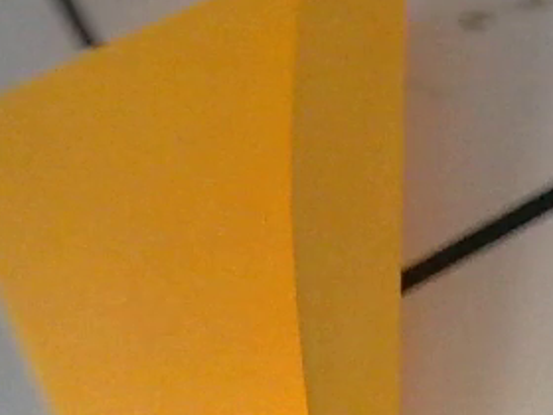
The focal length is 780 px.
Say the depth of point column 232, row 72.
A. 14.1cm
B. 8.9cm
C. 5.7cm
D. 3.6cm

A

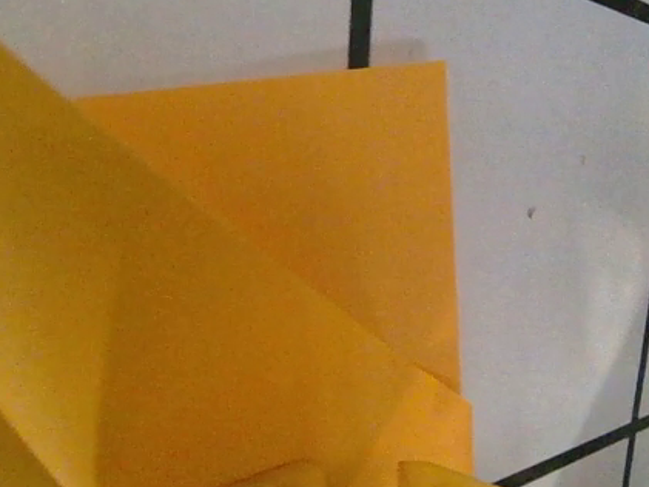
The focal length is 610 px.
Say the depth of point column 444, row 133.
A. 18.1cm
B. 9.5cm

B

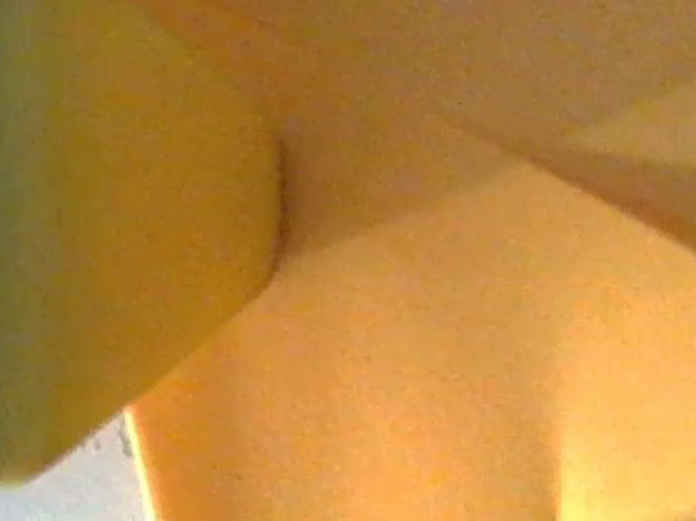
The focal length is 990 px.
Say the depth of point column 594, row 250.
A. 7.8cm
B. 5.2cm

A

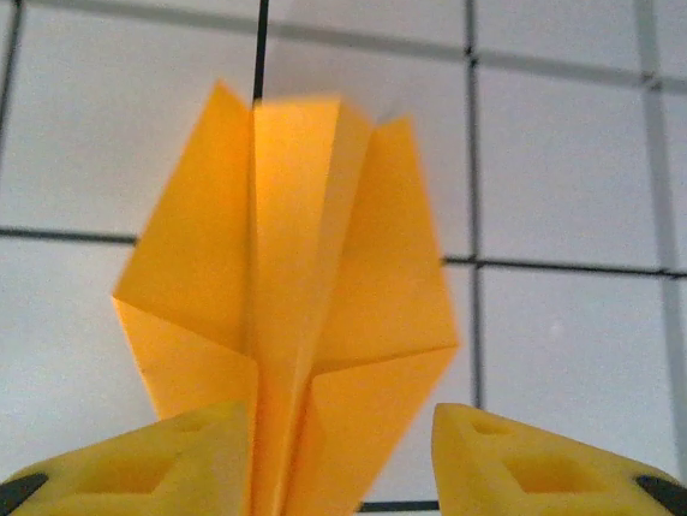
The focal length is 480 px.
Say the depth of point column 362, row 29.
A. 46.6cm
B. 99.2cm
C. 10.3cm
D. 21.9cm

D

